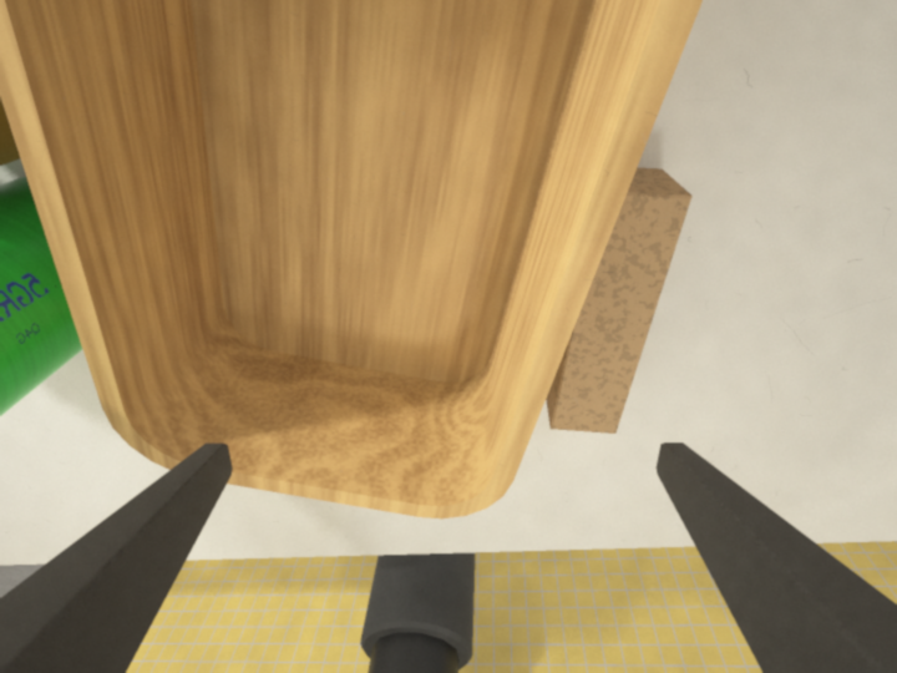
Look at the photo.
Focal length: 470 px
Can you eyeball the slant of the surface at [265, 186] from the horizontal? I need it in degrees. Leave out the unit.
0

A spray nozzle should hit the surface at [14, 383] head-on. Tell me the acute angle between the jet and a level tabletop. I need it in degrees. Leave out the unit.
0

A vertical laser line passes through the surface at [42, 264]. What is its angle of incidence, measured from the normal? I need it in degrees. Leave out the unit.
90

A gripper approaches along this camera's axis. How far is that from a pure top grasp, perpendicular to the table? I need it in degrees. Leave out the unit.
34

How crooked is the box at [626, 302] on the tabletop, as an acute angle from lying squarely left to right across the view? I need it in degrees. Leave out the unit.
88

